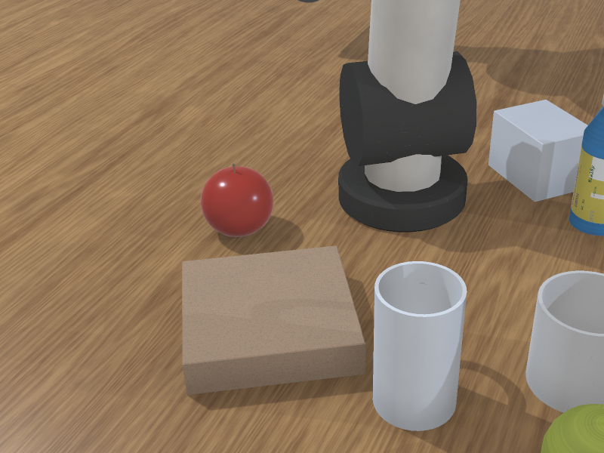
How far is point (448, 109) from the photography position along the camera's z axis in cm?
81.2

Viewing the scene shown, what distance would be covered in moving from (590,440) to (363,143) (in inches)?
15.09

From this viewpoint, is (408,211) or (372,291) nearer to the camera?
(372,291)

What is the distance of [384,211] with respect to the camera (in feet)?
2.794

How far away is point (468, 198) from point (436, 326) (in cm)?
37.1

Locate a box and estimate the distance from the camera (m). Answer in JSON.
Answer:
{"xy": [537, 148], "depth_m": 0.878}

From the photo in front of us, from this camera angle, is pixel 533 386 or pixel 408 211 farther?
pixel 408 211

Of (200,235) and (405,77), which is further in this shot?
(200,235)

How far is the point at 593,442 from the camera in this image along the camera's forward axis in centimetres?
52.7

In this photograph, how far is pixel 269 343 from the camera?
671 millimetres

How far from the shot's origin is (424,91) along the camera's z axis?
0.800 metres

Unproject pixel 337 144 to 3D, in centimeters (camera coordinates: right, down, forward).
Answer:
(4.6, -10.6, 104.2)

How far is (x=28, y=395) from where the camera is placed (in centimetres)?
67.9

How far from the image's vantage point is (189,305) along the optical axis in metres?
0.717

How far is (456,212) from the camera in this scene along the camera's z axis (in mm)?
876

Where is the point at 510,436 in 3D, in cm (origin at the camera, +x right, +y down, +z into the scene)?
(16.0, 16.2, 62.2)

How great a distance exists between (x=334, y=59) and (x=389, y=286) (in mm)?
735

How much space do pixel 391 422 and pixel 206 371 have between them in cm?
15.5
